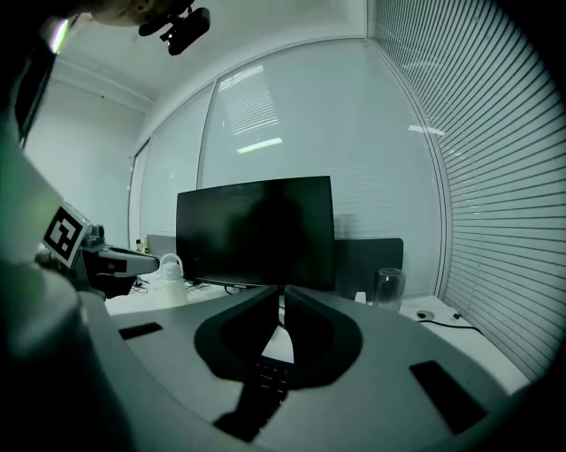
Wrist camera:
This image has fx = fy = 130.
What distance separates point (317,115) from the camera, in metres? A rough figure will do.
0.53 metres

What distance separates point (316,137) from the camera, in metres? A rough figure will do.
0.53 metres

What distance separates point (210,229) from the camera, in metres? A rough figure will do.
0.45 metres

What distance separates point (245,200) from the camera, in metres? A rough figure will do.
0.44 metres

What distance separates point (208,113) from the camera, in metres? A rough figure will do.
0.79 metres

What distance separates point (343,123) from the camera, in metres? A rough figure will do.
0.49 metres

